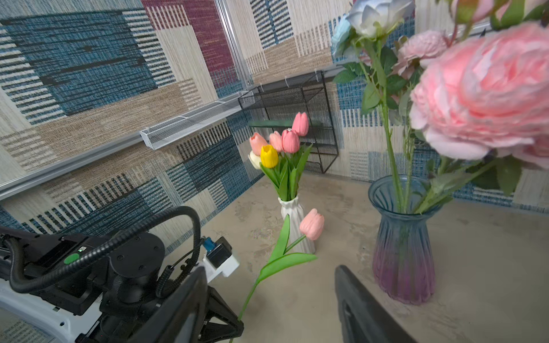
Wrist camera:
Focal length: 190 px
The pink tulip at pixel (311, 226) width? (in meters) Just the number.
0.039
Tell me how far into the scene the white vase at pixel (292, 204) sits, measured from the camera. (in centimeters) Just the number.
44.8
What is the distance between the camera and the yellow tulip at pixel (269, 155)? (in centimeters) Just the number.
36.2
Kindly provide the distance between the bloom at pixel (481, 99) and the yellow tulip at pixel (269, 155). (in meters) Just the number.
0.282
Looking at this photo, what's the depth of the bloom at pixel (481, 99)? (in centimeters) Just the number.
10.7
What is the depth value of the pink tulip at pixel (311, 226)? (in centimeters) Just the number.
34.2
